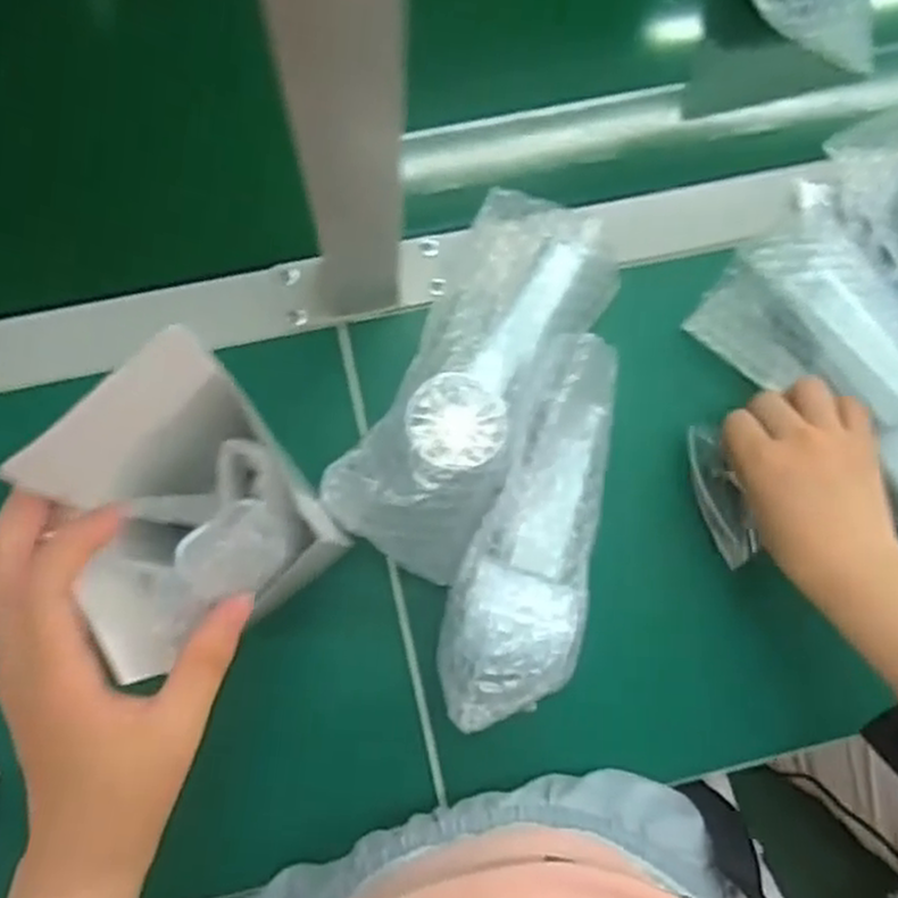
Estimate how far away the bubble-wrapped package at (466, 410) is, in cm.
46.5
